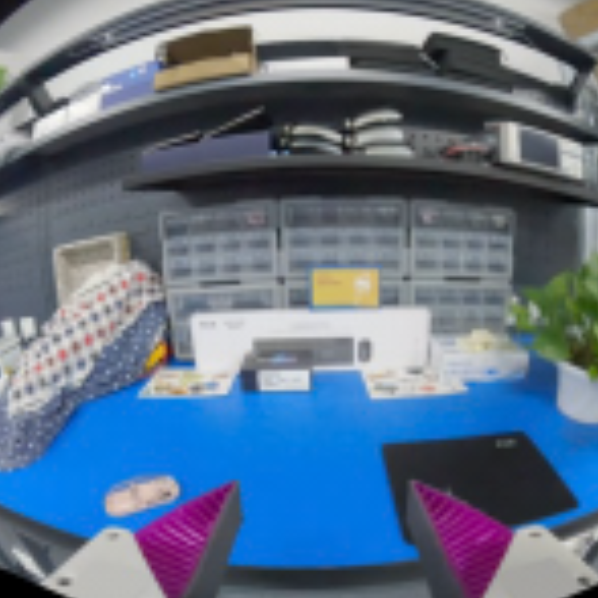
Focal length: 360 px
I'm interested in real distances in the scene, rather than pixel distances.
The distance separating the point at (x=473, y=571) and the point at (x=148, y=233) is roughly 107.9 centimetres.
Between the point at (x=473, y=571) and the point at (x=181, y=437), the one more in the foreground is the point at (x=473, y=571).
Of the point at (x=449, y=465) and the point at (x=506, y=551), the one in front from the camera's view is the point at (x=506, y=551).
In the depth comparison of the point at (x=555, y=396) and the point at (x=148, y=233), the closer one is the point at (x=555, y=396).
The range from the camera to the point at (x=67, y=543) is 31.3 centimetres.
